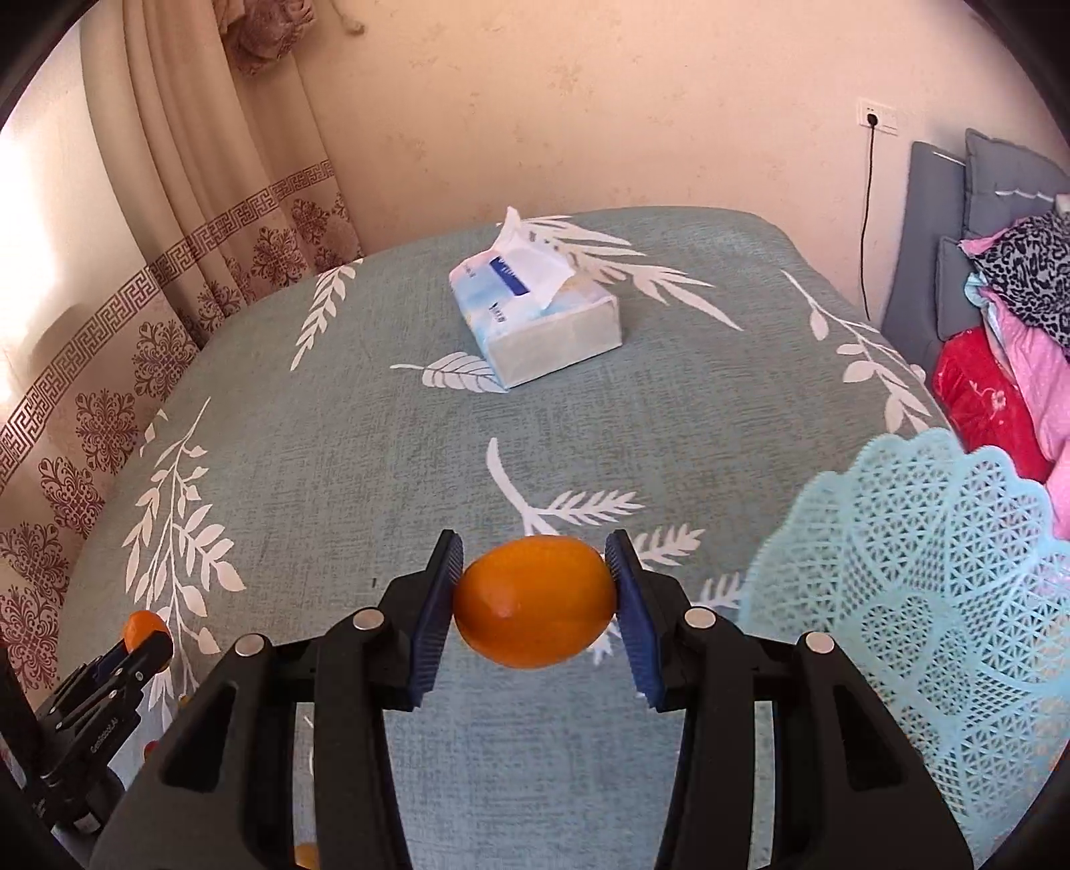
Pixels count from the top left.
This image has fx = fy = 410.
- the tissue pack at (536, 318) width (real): 0.08 m
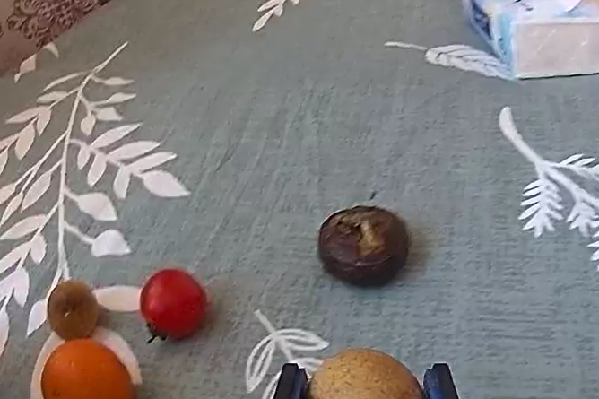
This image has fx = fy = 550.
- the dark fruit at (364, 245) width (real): 0.04 m
